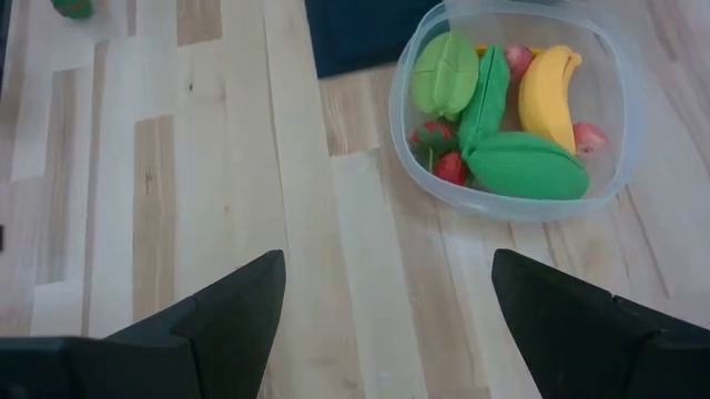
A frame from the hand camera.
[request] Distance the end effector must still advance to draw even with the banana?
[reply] 19 centimetres
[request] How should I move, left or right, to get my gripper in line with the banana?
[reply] right
